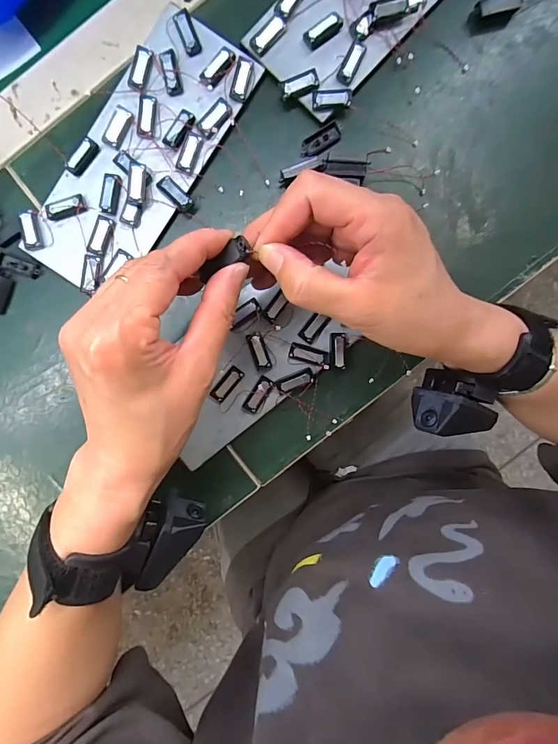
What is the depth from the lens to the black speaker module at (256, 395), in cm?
29.3
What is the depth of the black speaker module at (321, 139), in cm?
28.9
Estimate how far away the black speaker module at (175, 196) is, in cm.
28.6
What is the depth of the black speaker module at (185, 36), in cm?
27.8
